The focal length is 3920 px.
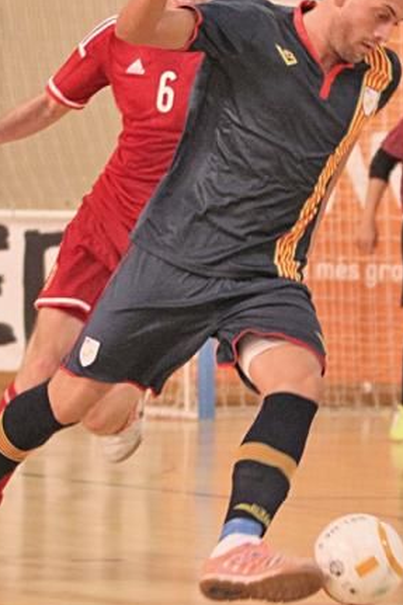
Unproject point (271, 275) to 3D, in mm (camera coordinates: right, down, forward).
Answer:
(151, -57, 8435)

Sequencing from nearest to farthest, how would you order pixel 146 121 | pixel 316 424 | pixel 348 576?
pixel 348 576
pixel 146 121
pixel 316 424

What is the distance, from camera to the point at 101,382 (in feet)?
28.2

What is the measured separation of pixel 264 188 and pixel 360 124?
1.00 feet

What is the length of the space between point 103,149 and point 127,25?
15.1 meters

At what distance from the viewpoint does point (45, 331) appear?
10102mm

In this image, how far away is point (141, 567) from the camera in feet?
30.8

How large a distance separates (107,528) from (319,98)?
2796mm

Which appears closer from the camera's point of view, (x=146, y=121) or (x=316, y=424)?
(x=146, y=121)

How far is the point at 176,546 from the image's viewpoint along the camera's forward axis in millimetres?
10192

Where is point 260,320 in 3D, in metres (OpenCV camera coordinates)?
(0.12, 0.04, 8.29)

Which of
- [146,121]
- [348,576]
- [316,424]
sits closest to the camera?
[348,576]

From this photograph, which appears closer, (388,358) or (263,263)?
(263,263)

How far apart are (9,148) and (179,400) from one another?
6.61 ft

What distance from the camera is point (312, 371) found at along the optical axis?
325 inches

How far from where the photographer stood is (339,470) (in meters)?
14.6

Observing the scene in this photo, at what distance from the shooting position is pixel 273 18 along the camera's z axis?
8483 millimetres

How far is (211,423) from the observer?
20.1 metres

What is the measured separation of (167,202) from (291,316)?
1.55 ft

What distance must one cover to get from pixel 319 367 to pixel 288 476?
0.31 meters

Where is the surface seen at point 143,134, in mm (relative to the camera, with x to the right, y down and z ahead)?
(-159, -465, 10830)

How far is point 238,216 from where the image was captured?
27.7ft
